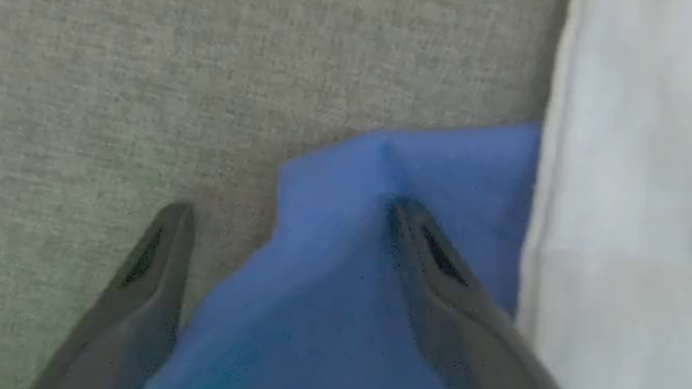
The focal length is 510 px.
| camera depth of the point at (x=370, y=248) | 104 mm |
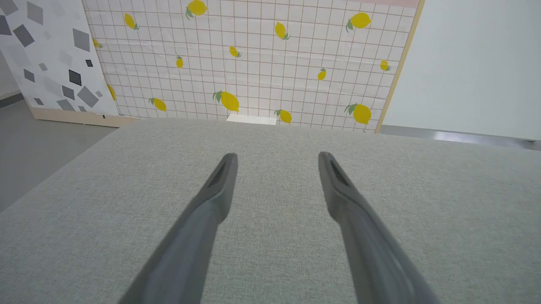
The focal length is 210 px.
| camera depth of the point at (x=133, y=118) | 1048 mm |
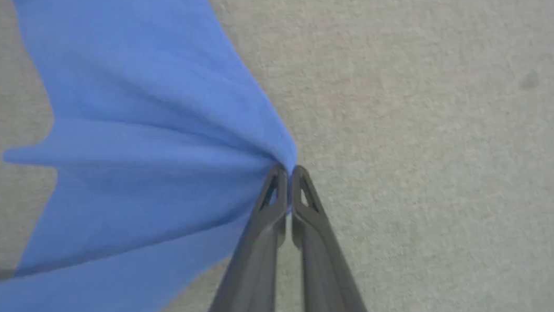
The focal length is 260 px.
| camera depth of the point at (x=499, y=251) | 139 mm |
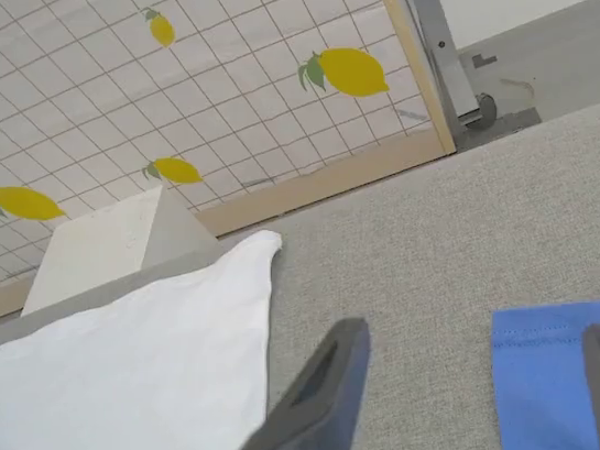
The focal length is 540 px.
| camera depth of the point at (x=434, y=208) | 351 mm |
